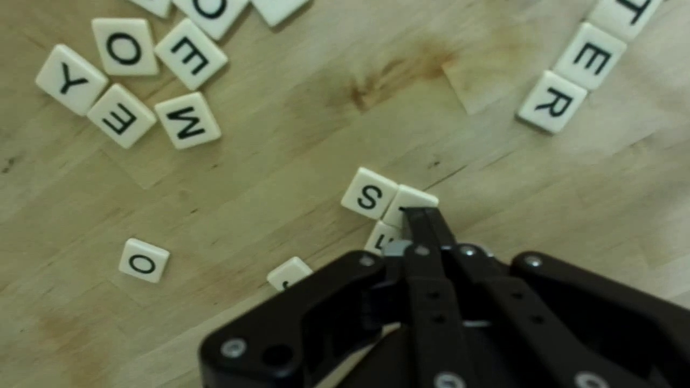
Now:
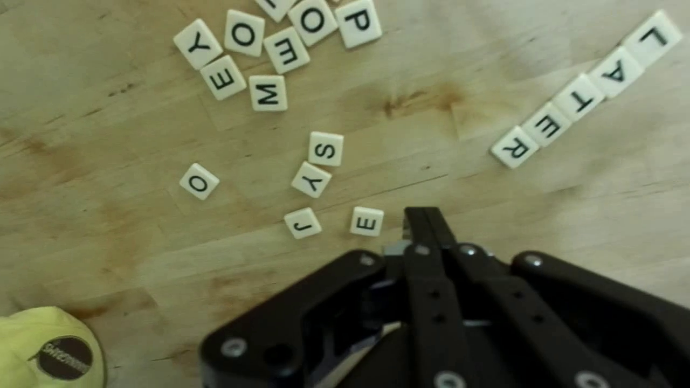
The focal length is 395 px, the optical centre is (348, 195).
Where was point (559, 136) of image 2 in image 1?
[613, 67]
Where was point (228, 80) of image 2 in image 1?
[128, 117]
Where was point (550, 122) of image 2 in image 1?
[594, 51]
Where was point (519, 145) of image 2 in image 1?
[558, 97]
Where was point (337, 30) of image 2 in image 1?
[250, 5]
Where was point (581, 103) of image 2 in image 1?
[634, 10]
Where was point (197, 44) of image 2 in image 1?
[69, 80]
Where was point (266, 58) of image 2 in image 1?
[169, 73]
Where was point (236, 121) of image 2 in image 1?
[162, 171]
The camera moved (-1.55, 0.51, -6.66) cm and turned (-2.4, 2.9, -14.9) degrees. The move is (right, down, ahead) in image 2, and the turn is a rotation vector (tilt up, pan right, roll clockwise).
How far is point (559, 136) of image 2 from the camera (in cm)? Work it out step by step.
In image 1: (613, 67)
Lens distortion: small
Corrected for the turn = (613, 67) rotated by (2.4, -2.9, 14.9) degrees = (613, 122)
Shift in x = 613 - 559 = 54 px
Pixels from centre = 613 - 348 = 265 px
Depth = (focal length * move right - pixels from centre * move ahead) / shift = (395 * (-1.55) - 265 * (-6.66)) / 54 = (-612.25 - (-1764.9)) / 54 = 1152.65 / 54 = 21.3 cm
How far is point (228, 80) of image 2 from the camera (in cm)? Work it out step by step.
In image 1: (128, 117)
Lens distortion: small
Corrected for the turn = (128, 117) rotated by (2.4, -2.9, 14.9) degrees = (129, 38)
Shift in x = 129 - 228 = -99 px
Pixels from centre = 129 - 348 = -219 px
Depth = (focal length * move right - pixels from centre * move ahead) / shift = (395 * (-1.55) - (-219) * (-6.66)) / (-99) = (-612.25 - 1458.54) / (-99) = -2070.79 / (-99) = 20.9 cm
